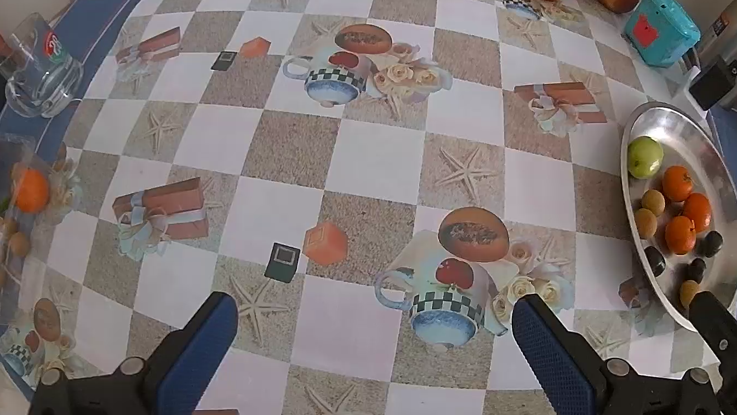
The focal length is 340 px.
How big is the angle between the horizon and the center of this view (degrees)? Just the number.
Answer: 72
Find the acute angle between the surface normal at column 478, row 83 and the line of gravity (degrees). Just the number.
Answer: 0
